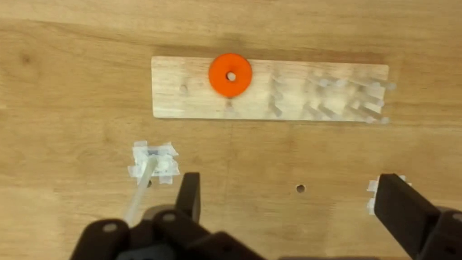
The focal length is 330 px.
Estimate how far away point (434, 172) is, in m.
0.363
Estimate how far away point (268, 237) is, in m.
0.369
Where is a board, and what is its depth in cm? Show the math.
Position in the image: (167, 102)
Edge pixels: (151, 85), (388, 90)
Span in pixels = √((388 - 151)² + (90 - 85)²) = 237 px
Physical span ≈ 22.5 cm
Distance = focal length × physical span / span in pixels = 330 × 22.5 / 237 = 31.3 cm
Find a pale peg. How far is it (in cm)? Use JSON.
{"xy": [231, 76], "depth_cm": 29.1}
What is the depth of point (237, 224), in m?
0.359
